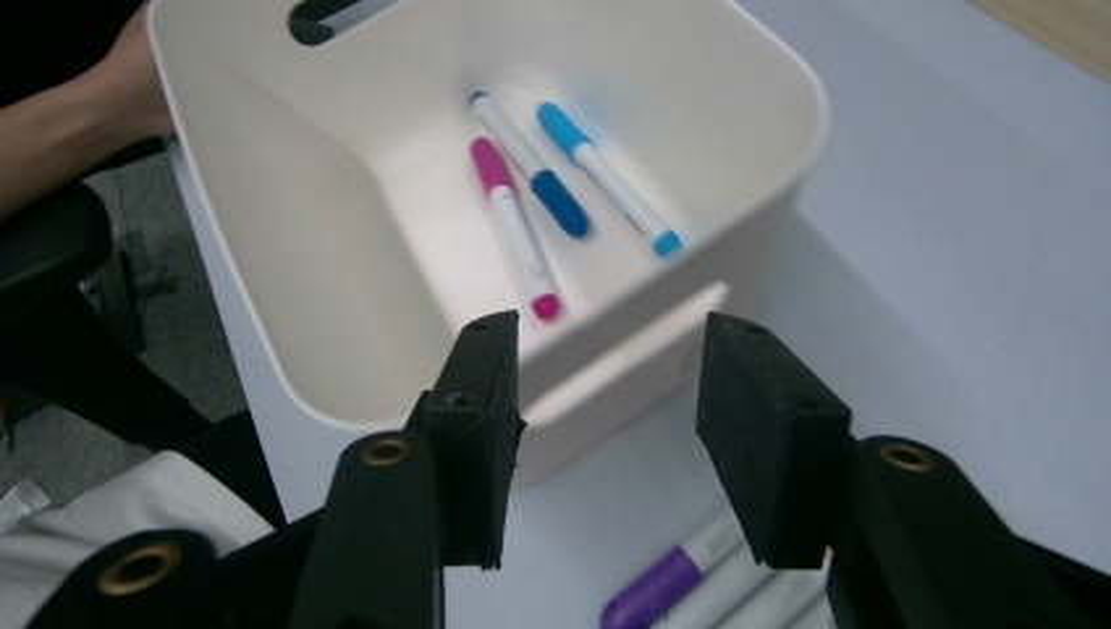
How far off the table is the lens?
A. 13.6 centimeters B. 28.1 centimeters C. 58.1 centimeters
B
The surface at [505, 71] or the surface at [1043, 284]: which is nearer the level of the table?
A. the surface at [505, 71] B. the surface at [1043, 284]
B
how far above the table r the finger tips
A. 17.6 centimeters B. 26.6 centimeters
A
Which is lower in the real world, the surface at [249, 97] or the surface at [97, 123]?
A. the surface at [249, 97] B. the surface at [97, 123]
B
